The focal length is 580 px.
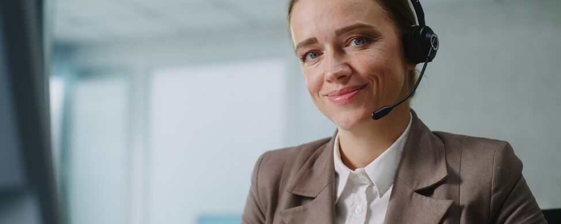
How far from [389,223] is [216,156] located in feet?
15.2

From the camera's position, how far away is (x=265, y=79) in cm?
528

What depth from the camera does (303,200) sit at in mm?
964

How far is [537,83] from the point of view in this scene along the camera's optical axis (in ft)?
14.0

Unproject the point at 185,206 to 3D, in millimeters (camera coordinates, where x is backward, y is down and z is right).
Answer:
(-5451, 888, -891)

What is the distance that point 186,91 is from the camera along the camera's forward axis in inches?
220

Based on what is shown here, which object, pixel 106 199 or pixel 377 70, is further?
pixel 106 199

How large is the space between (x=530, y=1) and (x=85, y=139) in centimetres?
433

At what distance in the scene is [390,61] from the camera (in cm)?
86

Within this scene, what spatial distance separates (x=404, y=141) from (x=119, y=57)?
209 inches

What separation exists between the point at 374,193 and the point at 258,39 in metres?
4.45

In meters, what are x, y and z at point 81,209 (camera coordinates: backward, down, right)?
(-5.86, 0.99, -2.00)

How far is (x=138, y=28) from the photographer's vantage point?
535 cm

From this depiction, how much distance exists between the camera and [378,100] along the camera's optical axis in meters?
0.85

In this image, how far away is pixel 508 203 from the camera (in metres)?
0.82

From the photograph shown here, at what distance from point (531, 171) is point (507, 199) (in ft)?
12.2

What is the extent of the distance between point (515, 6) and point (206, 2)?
2350 mm

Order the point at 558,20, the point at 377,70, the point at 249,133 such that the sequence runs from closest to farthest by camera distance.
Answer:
the point at 377,70 < the point at 558,20 < the point at 249,133

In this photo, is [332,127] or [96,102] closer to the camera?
[332,127]

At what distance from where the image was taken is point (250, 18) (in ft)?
16.4

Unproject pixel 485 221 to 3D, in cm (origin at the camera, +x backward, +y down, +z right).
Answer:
(-82, 15, 29)

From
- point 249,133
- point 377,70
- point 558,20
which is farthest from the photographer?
point 249,133

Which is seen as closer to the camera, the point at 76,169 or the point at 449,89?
the point at 449,89
